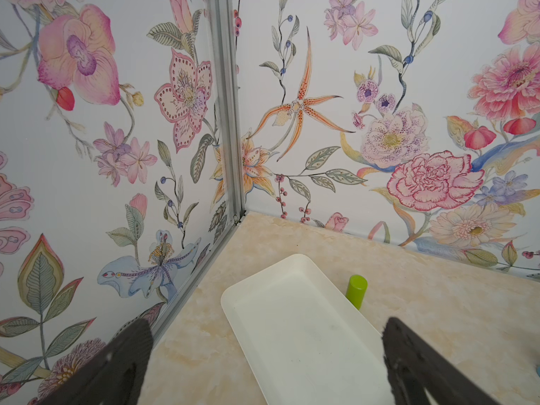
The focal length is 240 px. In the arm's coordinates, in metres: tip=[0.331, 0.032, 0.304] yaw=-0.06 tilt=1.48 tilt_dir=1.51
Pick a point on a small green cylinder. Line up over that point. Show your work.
Small green cylinder: at (357, 287)
Spot straight below the gripper: below the picture
Gap right in the picture ≈ 0.153 m
Gap up in the picture ≈ 0.208 m
Picture right, in the arm's axes = (cos(yaw), sin(yaw)) = (cos(-0.06), sin(-0.06)) = (0.998, -0.060)
Picture up, in the arm's axes = (-sin(yaw), cos(yaw)) = (0.060, 0.998)
Move = gap right * picture right + gap up * picture up = 0.153 * (0.998, -0.060) + 0.208 * (0.060, 0.998) = (0.165, 0.198) m
New position = tip + move = (0.331, 0.032) + (0.165, 0.198) = (0.496, 0.230) m
Distance to move = sqrt(0.165^2 + 0.198^2) = 0.258 m
Lined up before moving (within 0.02 m)? 0.258 >= 0.02, so no
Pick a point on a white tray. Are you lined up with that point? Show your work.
White tray: at (310, 343)
Spot straight below the gripper: below the picture
Gap right in the picture ≈ 0.072 m
Gap up in the picture ≈ 0.152 m
Picture right, in the arm's axes = (cos(yaw), sin(yaw)) = (cos(-0.06), sin(-0.06)) = (0.998, -0.060)
Picture up, in the arm's axes = (-sin(yaw), cos(yaw)) = (0.060, 0.998)
Move = gap right * picture right + gap up * picture up = 0.072 * (0.998, -0.060) + 0.152 * (0.060, 0.998) = (0.081, 0.147) m
New position = tip + move = (0.331, 0.032) + (0.081, 0.147) = (0.412, 0.179) m
Distance to move = sqrt(0.081^2 + 0.147^2) = 0.168 m
Lined up (within 0.02 m)? 0.168 >= 0.02, so no
